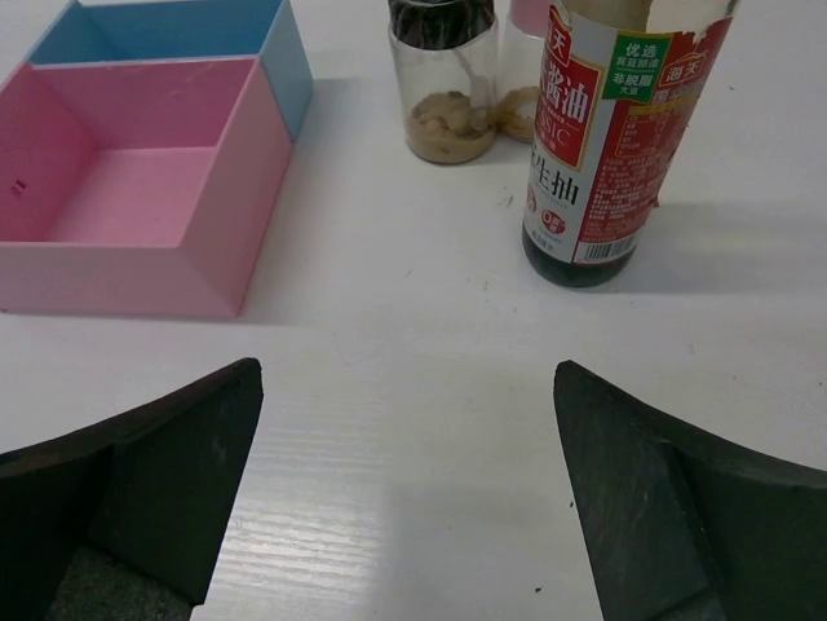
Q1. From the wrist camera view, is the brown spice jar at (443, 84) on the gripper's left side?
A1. No

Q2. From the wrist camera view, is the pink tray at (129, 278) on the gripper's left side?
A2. Yes

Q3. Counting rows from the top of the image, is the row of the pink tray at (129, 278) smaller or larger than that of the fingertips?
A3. The row number is smaller for the pink tray at (129, 278).

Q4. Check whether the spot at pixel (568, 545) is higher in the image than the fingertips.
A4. No.

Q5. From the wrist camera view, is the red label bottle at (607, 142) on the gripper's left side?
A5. No

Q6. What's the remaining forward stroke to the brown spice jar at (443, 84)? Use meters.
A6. That'd be 0.207 meters.

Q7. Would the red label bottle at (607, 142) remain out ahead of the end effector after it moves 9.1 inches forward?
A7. No

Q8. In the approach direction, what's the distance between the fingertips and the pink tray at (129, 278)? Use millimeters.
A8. About 105 millimeters, forward only.

